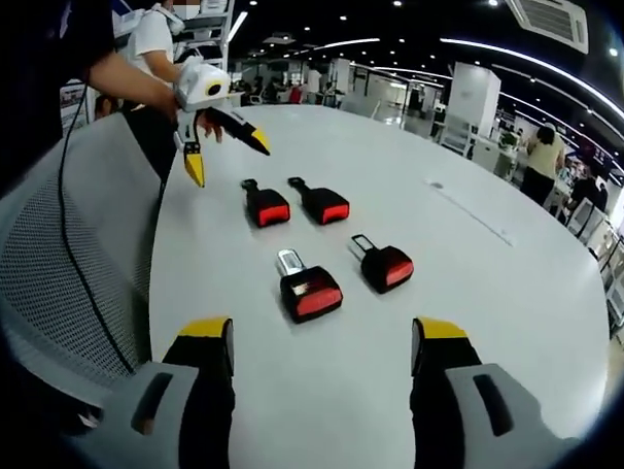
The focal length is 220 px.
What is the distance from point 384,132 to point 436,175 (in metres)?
0.486

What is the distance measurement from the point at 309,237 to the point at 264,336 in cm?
15.8

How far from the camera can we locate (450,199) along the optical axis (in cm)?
48.5

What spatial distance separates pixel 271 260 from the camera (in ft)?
0.870

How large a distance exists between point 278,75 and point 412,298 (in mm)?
6889

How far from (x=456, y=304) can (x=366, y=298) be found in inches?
4.96

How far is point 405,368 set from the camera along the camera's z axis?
0.164 metres

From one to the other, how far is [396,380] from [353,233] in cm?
21.8

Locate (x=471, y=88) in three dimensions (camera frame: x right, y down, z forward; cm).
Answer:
(327.7, -300.1, 281.9)

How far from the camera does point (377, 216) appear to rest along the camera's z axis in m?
0.370

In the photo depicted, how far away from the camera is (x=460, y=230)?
370 mm

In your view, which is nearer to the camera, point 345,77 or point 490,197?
point 490,197

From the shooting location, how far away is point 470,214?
1.426 feet

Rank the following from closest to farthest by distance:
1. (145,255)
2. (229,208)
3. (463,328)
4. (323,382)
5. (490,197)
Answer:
1. (323,382)
2. (463,328)
3. (145,255)
4. (229,208)
5. (490,197)

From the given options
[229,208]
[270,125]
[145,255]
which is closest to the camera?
[145,255]

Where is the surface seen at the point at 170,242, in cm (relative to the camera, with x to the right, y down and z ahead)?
(-20.2, 1.3, 26.6)

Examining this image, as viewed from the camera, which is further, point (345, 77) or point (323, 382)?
point (345, 77)

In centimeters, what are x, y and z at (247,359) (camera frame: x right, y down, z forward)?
(-5.7, 10.9, 16.4)

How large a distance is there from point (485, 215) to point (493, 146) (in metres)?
3.520

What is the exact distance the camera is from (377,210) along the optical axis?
38.8 cm

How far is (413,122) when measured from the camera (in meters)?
4.155

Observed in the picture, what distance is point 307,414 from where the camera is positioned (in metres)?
0.129

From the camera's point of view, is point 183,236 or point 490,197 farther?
point 490,197
